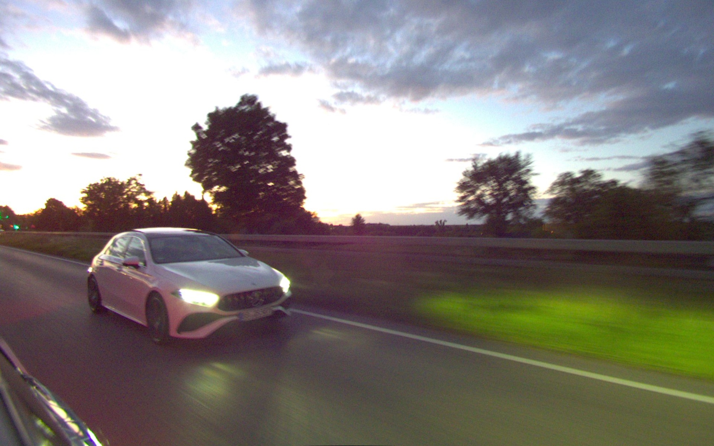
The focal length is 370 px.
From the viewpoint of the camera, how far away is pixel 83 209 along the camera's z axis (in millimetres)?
78454

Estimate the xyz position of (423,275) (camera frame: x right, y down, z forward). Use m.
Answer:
(1.32, 0.97, 6.84)

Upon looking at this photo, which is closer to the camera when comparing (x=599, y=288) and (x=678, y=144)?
(x=599, y=288)

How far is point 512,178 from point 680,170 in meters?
33.0

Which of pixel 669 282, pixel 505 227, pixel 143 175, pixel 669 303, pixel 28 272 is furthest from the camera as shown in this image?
pixel 143 175

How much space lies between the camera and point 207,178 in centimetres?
3716

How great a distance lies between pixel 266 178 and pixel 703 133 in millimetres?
30768

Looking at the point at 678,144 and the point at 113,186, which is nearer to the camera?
the point at 678,144

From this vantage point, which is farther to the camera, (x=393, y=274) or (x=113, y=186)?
(x=113, y=186)

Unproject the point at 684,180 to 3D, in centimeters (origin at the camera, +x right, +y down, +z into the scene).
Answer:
(2378, -288, 2645)

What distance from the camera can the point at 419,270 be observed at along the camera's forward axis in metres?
7.70

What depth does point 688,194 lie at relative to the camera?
2604 centimetres

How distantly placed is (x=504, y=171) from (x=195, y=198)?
160 feet

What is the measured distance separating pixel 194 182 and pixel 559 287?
1420 inches

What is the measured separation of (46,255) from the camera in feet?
67.2

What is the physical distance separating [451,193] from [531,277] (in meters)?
58.8

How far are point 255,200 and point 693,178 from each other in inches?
1301

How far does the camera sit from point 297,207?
114 feet

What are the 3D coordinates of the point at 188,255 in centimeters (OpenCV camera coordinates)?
(-296, 60, 674)

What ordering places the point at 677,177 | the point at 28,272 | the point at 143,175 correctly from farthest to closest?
the point at 143,175
the point at 677,177
the point at 28,272

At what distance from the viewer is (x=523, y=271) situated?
20.8ft

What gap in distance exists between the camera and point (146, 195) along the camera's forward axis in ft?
198

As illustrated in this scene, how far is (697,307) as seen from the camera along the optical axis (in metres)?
4.66
